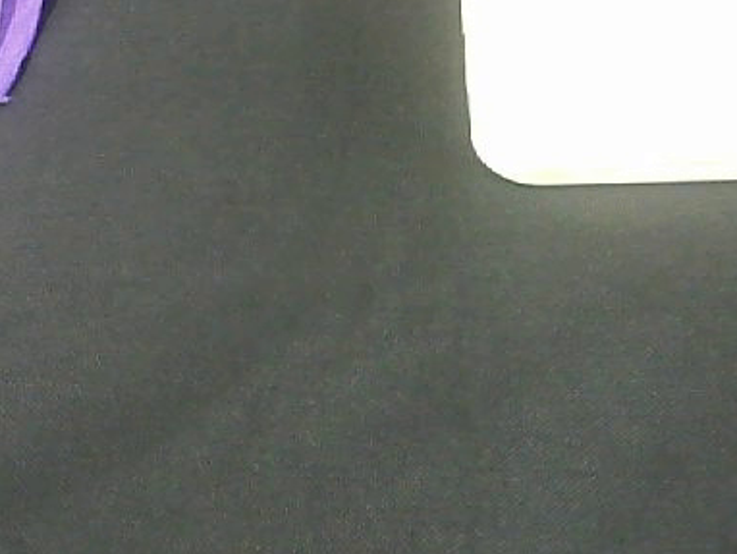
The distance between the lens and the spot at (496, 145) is 44.1 centimetres.
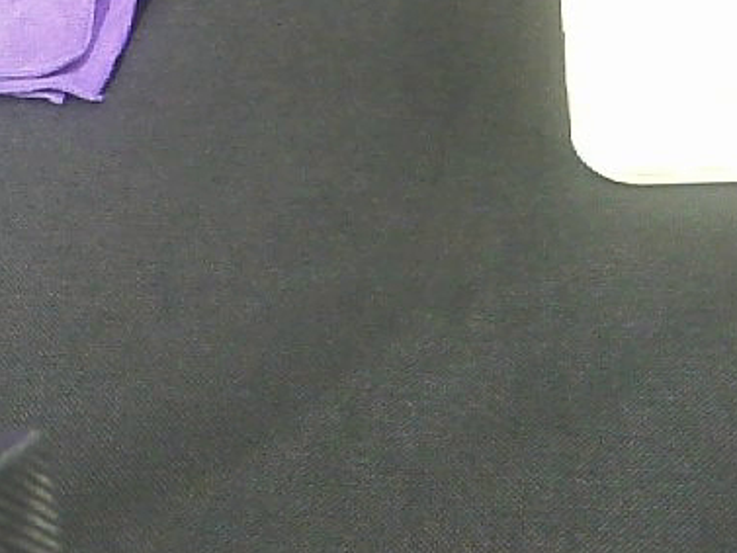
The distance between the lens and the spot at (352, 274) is 43.7 centimetres.
